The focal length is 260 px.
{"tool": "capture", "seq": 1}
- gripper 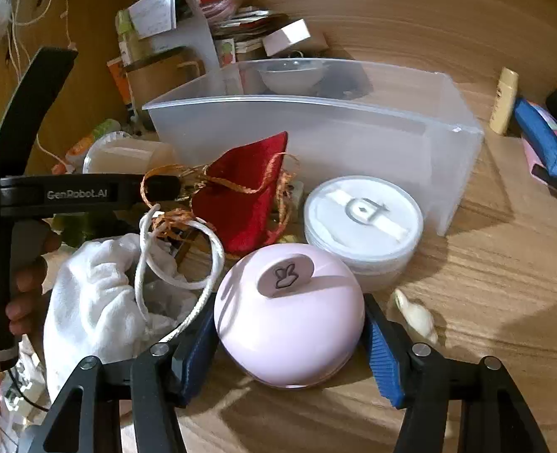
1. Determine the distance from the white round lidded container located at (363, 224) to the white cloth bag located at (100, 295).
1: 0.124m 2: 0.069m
1
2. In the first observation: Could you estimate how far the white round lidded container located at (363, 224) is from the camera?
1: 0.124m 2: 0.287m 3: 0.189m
1
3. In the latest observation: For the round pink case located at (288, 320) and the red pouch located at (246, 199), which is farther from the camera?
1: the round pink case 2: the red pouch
2
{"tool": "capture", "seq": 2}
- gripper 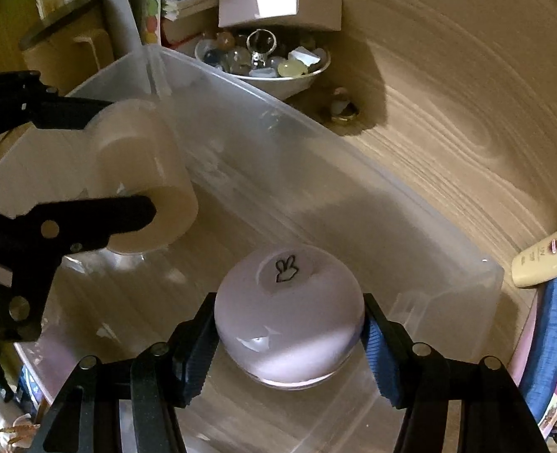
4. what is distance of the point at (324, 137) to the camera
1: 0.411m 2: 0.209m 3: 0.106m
3
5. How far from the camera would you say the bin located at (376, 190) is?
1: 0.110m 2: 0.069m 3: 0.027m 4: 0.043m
1
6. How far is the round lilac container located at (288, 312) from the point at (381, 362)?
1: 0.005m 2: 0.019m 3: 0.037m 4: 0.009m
3
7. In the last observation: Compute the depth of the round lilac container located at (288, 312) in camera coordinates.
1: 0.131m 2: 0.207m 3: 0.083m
3
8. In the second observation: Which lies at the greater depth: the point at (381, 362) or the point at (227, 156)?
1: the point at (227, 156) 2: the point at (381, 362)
1
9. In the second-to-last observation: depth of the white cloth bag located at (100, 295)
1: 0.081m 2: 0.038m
1
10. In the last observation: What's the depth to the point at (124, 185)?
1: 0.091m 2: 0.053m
1
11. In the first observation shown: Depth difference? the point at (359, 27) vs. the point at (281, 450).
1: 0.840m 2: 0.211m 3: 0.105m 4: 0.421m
2
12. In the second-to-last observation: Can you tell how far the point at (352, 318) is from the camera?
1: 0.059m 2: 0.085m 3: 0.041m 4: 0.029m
2
